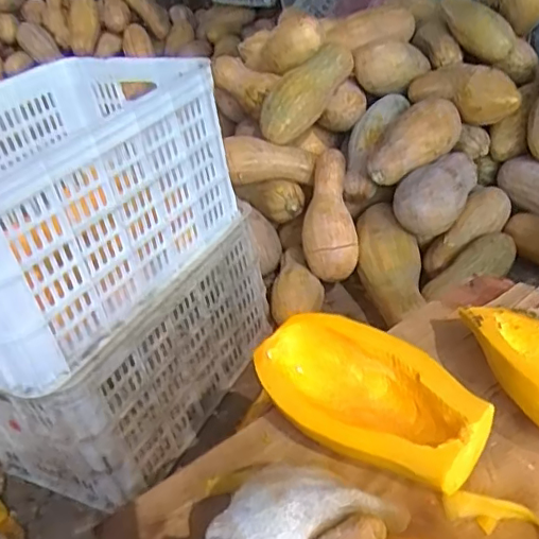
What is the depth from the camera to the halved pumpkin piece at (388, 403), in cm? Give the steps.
Opposite edges: (258, 344), (484, 449)
Actual size across the line of sight ~ 23.9 cm
Apparent size = sqrt((484 - 258)**2 + (449 - 344)**2) = 249 px
Focal length ~ 590 px
Distance from the camera = focal length * actual size / apparent size = 590 * 23.9 / 249 = 56.6 cm
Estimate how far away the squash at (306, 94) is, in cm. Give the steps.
Opposite edges: (344, 45), (265, 139)
Actual size across the line of sight ~ 30.0 cm
Apparent size = sqrt((344 - 265)**2 + (139 - 45)**2) = 123 px
Distance from the camera = focal length * actual size / apparent size = 590 * 30.0 / 123 = 143.9 cm
